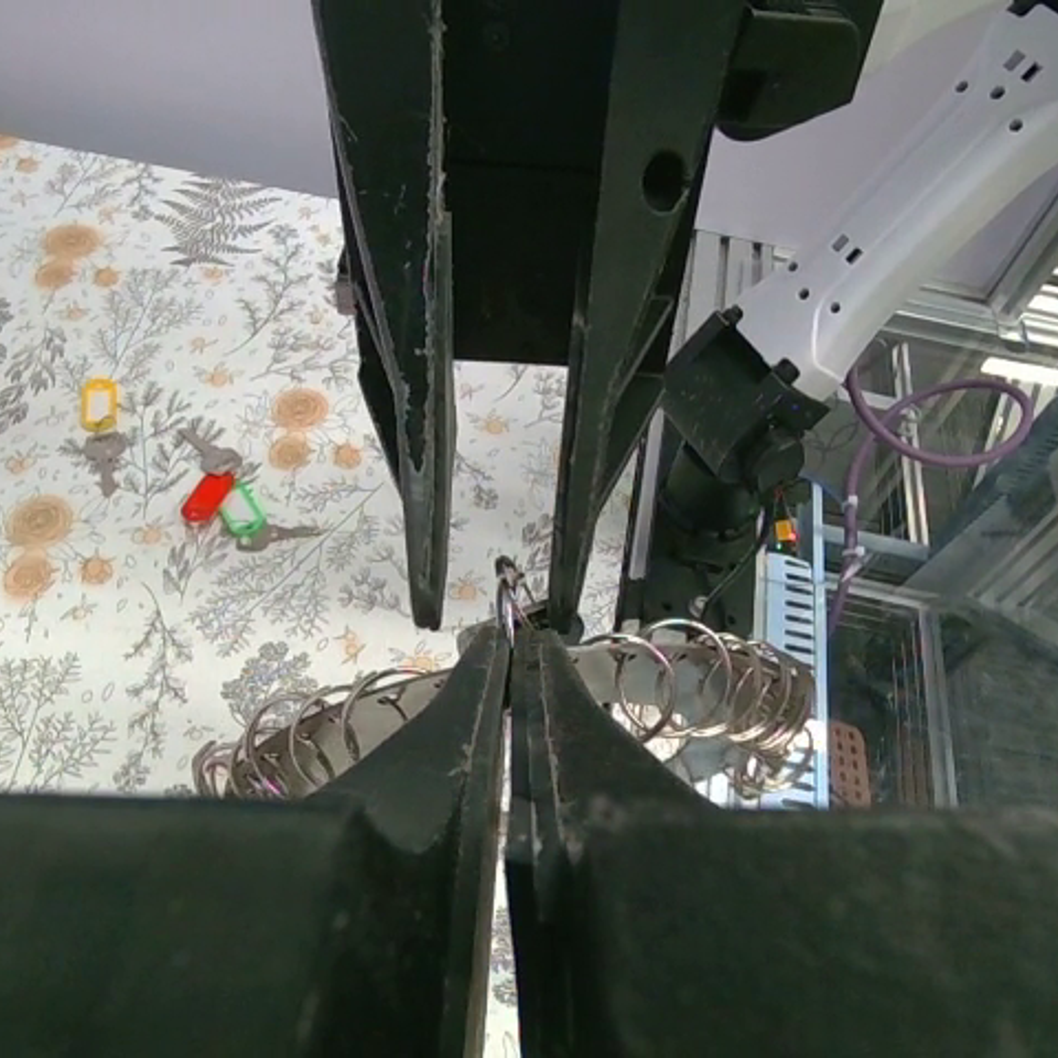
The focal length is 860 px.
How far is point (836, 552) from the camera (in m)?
0.59
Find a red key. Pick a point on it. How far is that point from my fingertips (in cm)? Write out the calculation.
Where the fingertips would meet: at (505, 648), depth ≈ 14.9 cm
Red key: at (201, 505), depth ≈ 54.8 cm
Forward = object depth − fingertip depth = 54.8 − 14.9 = 39.9 cm
Right of the fingertips ≈ -20.5 cm
Down from the fingertips ≈ -4.1 cm
Distance = √(forward² + right² + down²) = √(39.9² + (-20.5)² + (-4.1)²) = 45.0 cm
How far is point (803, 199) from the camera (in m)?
0.74
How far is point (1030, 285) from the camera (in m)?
0.73
